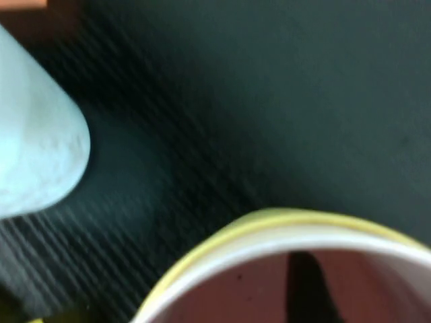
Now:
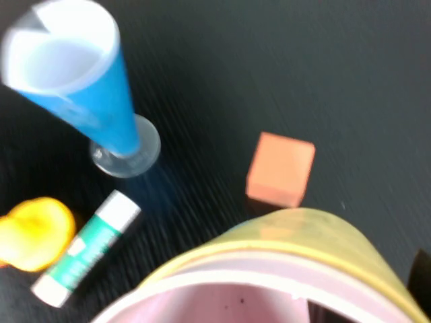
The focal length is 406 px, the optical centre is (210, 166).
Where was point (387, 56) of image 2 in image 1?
out of view
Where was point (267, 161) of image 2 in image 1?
out of view
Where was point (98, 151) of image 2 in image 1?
out of view
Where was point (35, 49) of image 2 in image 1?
out of view
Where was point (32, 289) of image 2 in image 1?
out of view
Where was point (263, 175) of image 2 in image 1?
out of view
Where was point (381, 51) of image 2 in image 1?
out of view
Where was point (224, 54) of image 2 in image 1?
out of view
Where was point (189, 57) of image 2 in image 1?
out of view
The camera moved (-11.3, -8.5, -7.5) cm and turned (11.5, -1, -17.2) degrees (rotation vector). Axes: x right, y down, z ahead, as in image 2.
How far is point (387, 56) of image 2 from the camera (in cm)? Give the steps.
In image 1: out of view, so can't triangulate
Depth ≈ 32.4 cm
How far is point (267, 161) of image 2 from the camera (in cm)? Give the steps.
In image 1: out of view, so can't triangulate
Depth ≈ 26.0 cm
